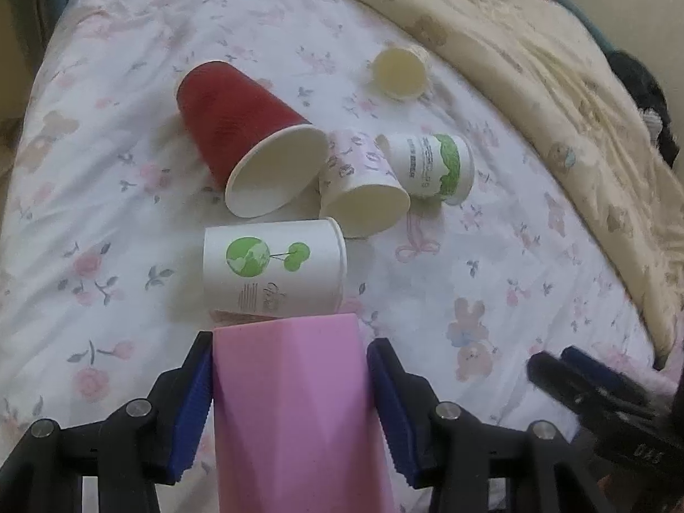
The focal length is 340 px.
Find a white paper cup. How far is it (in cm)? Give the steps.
Position in the image: (274, 270)
Edge pixels: (202, 274), (347, 265)
Size in pixels = √((347 - 202)² + (274 - 265)²) = 145 px
Real size ≈ 8.3 cm
Depth = focal length × real size / size in pixels = 340 × 8.3 / 145 = 19.5 cm
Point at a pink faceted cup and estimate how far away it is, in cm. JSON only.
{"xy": [302, 457], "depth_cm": 8.9}
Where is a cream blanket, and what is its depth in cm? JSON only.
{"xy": [513, 28], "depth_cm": 53.6}
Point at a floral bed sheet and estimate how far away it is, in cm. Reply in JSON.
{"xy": [124, 212], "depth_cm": 23.2}
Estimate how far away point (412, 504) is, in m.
0.193
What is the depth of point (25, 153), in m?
0.215
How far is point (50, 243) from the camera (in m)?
0.194
